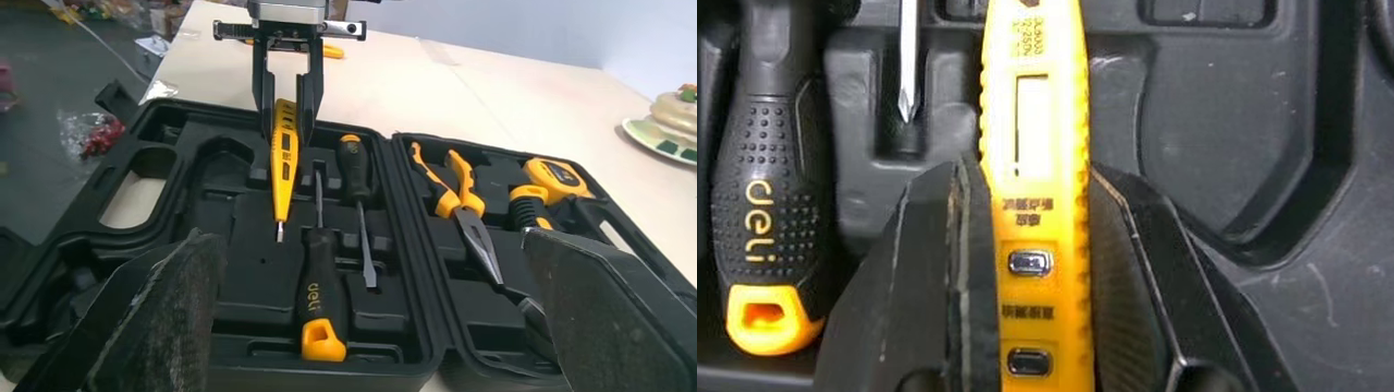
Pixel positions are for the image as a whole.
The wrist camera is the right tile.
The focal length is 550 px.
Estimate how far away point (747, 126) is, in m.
0.103
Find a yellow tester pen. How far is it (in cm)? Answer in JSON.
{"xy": [1024, 13], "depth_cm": 9.5}
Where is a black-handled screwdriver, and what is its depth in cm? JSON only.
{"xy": [775, 207], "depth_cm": 10.2}
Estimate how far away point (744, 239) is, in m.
0.102
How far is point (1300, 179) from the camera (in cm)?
10.9
